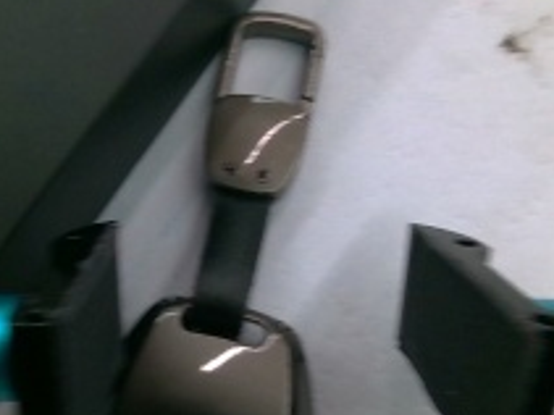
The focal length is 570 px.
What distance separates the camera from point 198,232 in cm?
12.0

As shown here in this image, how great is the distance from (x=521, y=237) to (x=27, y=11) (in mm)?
120

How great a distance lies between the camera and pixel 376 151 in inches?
4.98

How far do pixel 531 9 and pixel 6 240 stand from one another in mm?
122

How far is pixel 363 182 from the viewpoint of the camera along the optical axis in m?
0.125

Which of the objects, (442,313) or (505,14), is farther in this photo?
(505,14)

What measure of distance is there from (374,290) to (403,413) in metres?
0.025

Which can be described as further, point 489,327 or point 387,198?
point 387,198

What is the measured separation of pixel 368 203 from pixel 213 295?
0.041m

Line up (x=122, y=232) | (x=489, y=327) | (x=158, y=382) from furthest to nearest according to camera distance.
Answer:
(x=122, y=232)
(x=158, y=382)
(x=489, y=327)

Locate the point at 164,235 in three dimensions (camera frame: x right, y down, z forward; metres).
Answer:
(-0.024, 0.006, 0.119)

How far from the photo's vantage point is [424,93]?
0.131 metres

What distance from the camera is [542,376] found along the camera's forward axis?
0.068 meters

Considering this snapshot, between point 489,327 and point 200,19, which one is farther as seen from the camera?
point 200,19

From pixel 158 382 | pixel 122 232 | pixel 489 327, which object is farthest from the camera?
pixel 122 232

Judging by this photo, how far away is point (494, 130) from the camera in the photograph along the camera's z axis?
0.129 m

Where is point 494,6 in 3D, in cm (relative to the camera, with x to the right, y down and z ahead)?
(4.8, -4.5, 13.7)

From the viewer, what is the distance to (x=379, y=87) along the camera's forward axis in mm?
130

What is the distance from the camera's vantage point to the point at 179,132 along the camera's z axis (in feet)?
0.411

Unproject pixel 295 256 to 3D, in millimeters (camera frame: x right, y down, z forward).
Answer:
(3, 10, 120)

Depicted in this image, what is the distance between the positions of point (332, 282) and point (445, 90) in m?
0.049

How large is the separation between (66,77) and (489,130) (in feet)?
0.307

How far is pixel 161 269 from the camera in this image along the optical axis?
4.62 inches
